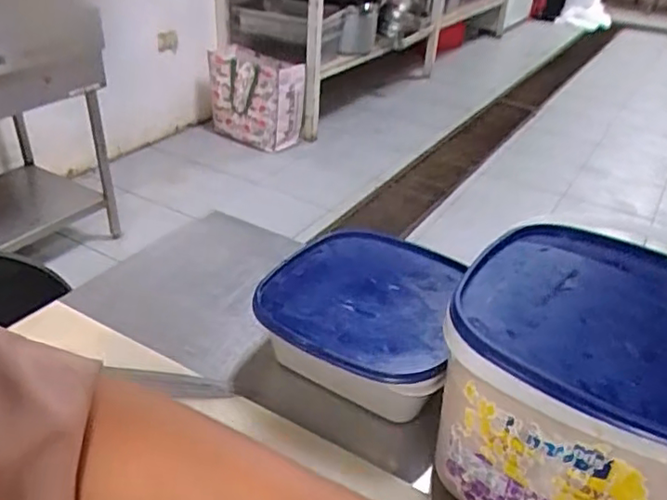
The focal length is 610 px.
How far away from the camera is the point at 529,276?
0.502 m

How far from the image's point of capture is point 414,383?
0.542m

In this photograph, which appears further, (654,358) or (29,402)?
(654,358)

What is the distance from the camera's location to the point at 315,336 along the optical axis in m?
0.575

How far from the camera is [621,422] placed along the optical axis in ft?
1.217

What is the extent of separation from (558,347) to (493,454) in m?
0.096

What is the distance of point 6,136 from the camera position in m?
2.493

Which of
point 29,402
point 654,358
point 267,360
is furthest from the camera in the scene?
point 267,360

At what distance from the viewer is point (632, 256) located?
52.9 cm

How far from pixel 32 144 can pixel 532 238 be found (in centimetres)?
254.2

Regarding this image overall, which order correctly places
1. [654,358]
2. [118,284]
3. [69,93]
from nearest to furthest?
1. [654,358]
2. [118,284]
3. [69,93]

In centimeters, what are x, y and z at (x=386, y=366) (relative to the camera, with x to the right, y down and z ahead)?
(4.8, 10.6, 55.5)

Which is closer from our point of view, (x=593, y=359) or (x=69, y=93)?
(x=593, y=359)

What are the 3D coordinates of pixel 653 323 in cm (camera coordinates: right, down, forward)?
(23.8, 5.5, 45.7)

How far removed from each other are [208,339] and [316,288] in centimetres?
13.7

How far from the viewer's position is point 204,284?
76.5 cm

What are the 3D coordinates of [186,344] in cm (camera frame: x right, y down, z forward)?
(-16.4, 10.5, 68.1)

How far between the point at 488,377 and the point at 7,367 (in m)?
0.298

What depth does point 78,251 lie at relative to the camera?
8.728 feet

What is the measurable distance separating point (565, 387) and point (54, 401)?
0.297 meters

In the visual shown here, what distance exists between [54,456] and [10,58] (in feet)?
5.663

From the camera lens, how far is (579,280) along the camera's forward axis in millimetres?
501
